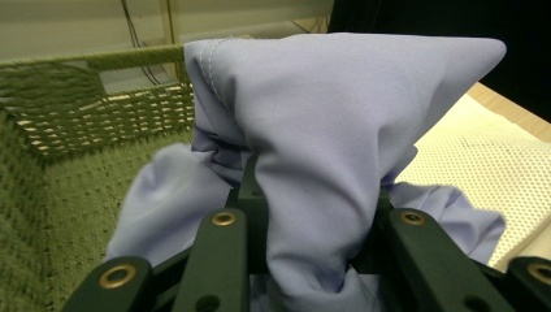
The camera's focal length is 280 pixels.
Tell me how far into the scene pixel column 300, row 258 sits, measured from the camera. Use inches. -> 2.9
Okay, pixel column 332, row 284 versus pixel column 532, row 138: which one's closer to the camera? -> pixel column 332, row 284
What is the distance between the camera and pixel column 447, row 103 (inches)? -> 3.5
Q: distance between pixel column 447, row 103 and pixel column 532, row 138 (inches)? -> 20.4
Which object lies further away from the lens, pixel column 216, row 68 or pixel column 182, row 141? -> pixel column 182, row 141
